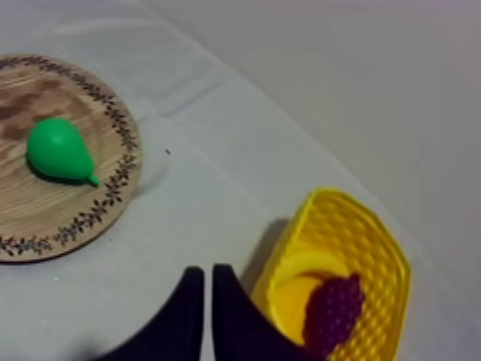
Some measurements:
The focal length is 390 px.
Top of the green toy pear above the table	5.7 cm
